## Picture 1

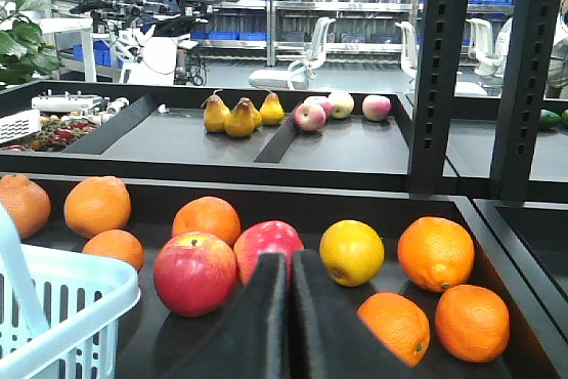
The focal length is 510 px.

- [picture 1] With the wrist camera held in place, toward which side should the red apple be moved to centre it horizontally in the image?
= right
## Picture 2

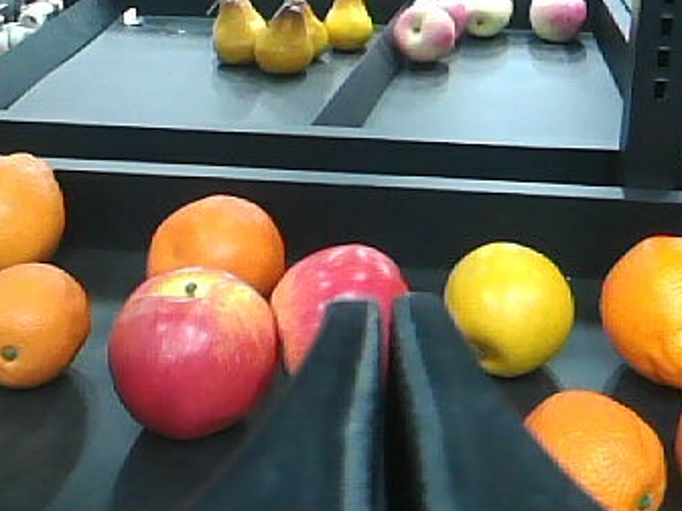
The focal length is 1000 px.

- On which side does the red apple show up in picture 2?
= left
